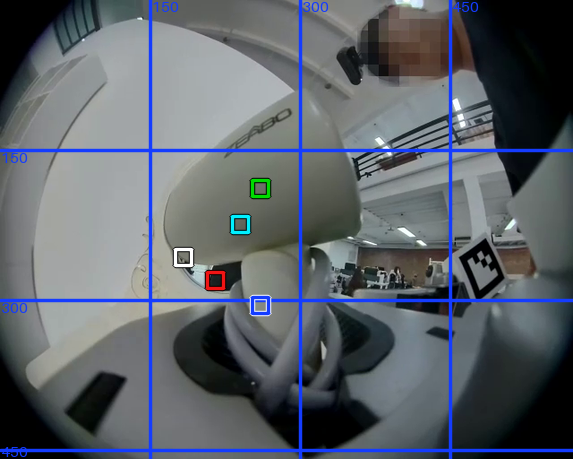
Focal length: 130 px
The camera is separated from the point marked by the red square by 457 millimeters.
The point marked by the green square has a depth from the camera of 55 millimeters.
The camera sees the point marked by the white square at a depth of 86 millimeters.
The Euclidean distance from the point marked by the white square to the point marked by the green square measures 83 millimeters.
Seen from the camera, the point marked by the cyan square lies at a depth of 64 millimeters.
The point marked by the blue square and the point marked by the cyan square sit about 41 millimeters from each other.
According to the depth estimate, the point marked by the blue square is 61 millimeters from the camera.
